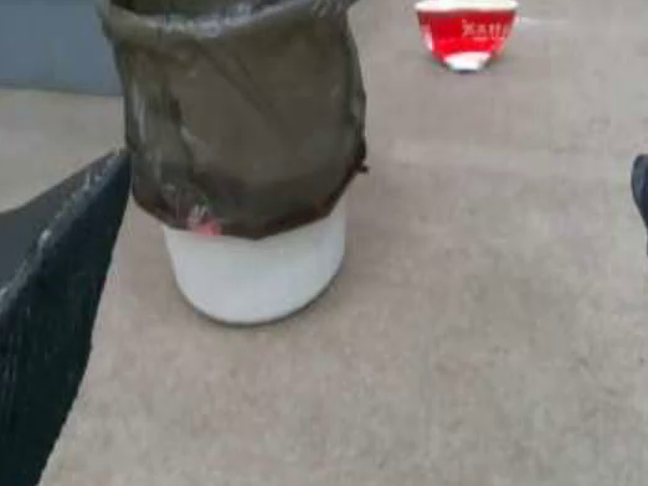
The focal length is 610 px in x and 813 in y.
How far does the trash can at 238,117 lie from the point of view of this shot? Round it. -> 50 centimeters
What's the distance from my viewpoint to the paper cup at 464,31? Round it. -> 98 centimeters
Estimate the distance that separates the trash can at 238,117 and the paper cup at 464,31. Round it. -> 59 centimeters
How far apart are point 270,60 and point 46,139 in real space, point to point? Round it. -> 62 centimeters
Say how far point 514,172 is from point 188,3. Round it. -> 43 centimeters
